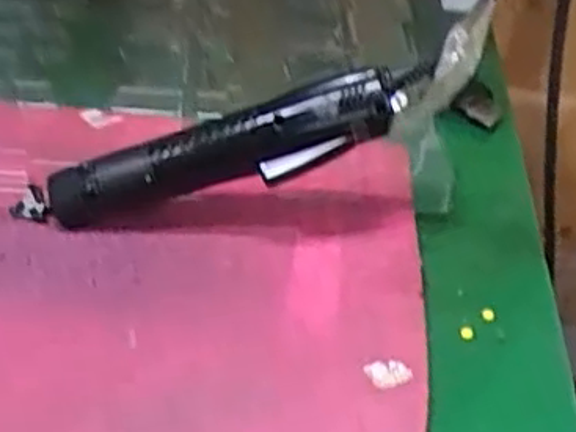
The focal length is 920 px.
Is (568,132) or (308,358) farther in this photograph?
(568,132)

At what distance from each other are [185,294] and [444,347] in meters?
0.145

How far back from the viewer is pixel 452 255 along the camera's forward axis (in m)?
0.556

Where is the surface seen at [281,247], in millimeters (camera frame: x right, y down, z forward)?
(-4, 18, 533)

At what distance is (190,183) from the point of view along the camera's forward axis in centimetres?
52.2

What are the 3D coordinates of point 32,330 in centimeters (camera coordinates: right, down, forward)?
(-13.1, 5.9, 46.9)

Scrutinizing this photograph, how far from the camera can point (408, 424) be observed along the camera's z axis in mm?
437

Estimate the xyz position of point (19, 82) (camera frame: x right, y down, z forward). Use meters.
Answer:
(-0.179, -0.089, 0.620)

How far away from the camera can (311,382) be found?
0.461m

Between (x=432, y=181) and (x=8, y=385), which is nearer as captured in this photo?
(x=8, y=385)

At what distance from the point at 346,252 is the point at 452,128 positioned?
16.5 cm

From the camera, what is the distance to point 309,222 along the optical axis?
1.789ft

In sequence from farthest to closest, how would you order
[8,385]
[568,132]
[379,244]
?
1. [568,132]
2. [379,244]
3. [8,385]

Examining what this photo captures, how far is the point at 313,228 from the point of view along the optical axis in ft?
1.783

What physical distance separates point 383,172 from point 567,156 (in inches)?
33.95

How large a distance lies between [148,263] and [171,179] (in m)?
0.049

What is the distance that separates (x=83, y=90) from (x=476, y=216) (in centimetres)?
27.3

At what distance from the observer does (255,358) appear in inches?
18.38

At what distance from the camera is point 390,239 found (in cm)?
54.5

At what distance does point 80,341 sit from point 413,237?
20.5 cm

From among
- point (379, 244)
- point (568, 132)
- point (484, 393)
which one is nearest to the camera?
point (484, 393)

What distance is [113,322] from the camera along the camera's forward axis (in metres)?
0.480
